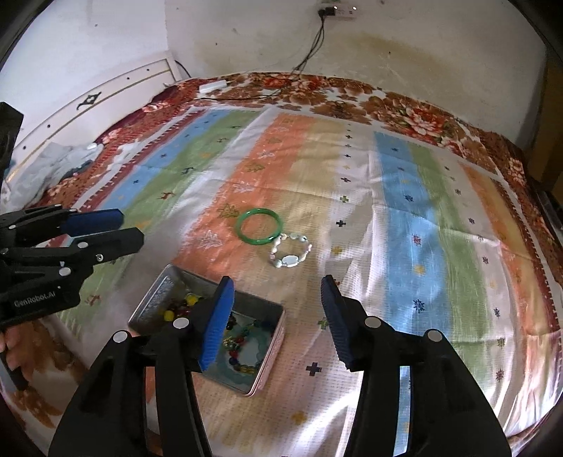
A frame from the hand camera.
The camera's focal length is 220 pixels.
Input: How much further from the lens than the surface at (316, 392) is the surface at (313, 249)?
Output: 137mm
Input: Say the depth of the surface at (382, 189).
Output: 404mm
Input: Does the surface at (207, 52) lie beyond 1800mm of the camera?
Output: No
